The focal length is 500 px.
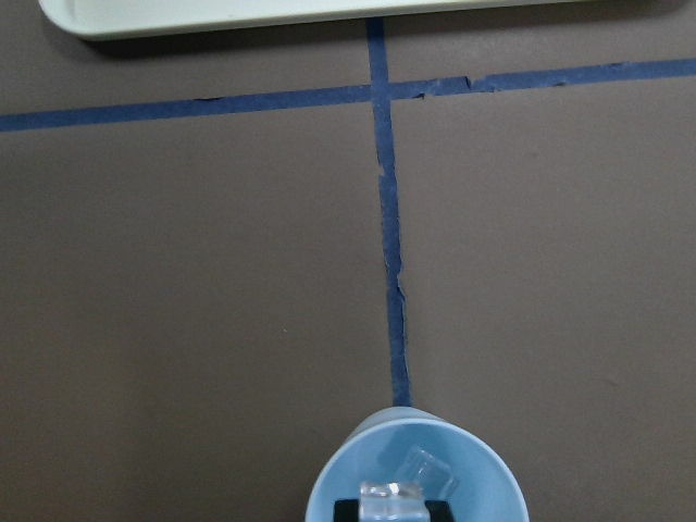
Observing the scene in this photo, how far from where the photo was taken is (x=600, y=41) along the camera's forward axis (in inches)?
10.83

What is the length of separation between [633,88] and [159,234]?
269mm

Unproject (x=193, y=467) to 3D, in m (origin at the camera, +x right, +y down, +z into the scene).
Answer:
(-0.081, 0.107, 0.259)

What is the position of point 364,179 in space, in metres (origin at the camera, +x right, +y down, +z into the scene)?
(0.008, -0.043, 0.272)

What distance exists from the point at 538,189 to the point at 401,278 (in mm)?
87

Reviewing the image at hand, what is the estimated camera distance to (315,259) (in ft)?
0.881

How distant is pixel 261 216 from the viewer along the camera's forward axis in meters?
0.272

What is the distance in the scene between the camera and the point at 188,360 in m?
0.265

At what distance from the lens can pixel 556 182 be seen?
268mm

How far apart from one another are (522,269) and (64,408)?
0.827 feet

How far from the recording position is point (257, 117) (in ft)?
0.913

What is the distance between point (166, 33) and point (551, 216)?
23.3 centimetres

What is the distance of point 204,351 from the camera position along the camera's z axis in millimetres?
266

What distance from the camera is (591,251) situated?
0.263m

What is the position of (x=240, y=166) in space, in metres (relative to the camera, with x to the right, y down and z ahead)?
(-0.059, -0.051, 0.276)

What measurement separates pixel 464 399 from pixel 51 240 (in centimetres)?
23.7

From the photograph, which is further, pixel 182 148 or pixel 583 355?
pixel 182 148

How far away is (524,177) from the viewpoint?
0.269 meters

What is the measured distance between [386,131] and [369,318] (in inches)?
4.01
